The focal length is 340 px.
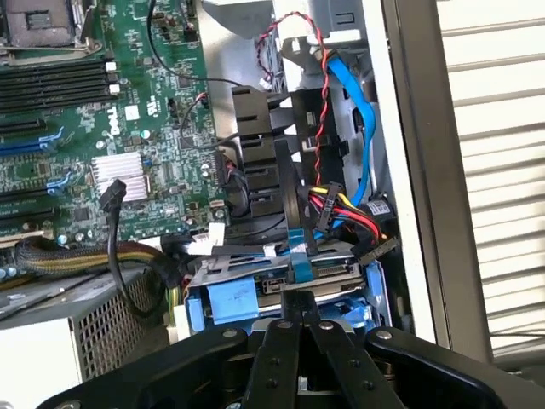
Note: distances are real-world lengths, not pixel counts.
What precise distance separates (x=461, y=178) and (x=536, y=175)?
0.288 meters

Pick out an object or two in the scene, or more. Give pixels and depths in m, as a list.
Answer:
- disk (255, 285): 0.194 m

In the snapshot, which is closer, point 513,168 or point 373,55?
point 373,55

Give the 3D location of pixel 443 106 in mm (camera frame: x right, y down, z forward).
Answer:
(97, -58, 189)

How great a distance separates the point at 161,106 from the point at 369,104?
0.213m

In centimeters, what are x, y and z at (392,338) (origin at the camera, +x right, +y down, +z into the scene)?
(3.7, 4.0, 10.2)

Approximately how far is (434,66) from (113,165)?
10.75 inches

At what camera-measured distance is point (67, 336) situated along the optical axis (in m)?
0.173

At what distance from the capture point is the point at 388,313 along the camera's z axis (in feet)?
0.653

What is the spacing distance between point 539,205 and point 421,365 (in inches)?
16.32

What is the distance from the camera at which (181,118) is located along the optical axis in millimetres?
324

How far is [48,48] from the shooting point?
0.307 meters

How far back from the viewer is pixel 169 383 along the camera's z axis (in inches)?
3.32

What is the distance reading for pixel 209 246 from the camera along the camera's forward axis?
26.6 cm

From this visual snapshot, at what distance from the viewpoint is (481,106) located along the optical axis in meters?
0.384

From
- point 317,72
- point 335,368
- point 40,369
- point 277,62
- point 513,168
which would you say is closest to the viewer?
point 335,368

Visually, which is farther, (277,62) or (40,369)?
(277,62)

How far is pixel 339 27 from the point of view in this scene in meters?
0.252
